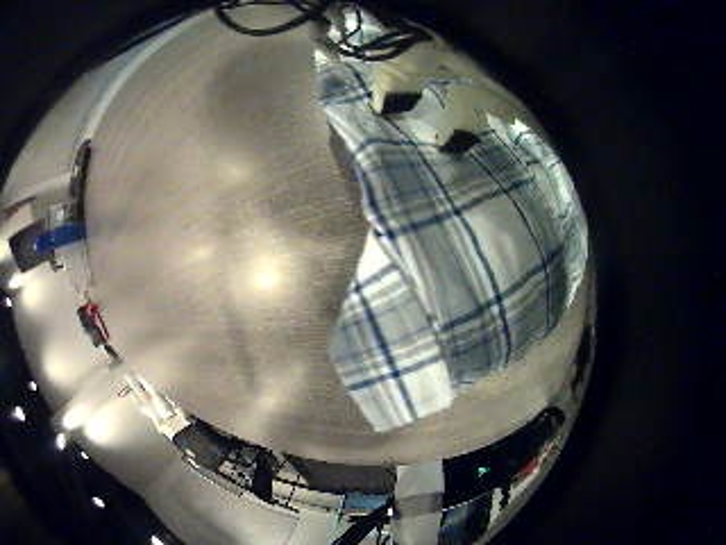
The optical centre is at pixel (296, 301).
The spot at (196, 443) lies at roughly 854 millimeters from the camera.
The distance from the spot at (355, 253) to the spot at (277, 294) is 53 millimeters.
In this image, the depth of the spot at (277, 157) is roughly 76 millimeters.
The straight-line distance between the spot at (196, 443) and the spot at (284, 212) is 1473 millimeters.
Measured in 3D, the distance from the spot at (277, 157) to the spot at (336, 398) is 172 millimeters.
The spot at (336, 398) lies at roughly 125 millimeters from the camera.
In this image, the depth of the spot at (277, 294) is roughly 108 millimeters.
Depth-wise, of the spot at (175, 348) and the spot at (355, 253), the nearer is the spot at (355, 253).
